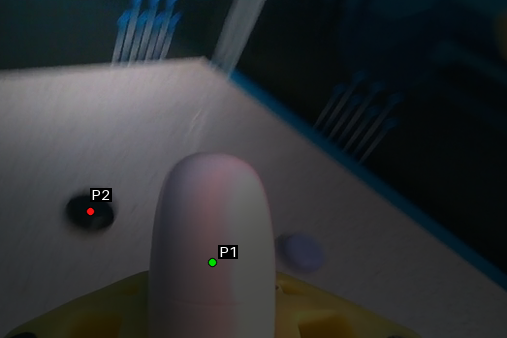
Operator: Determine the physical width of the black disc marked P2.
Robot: Looks like 4.7 centimeters.
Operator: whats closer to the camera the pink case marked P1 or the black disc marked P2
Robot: The pink case is closest.
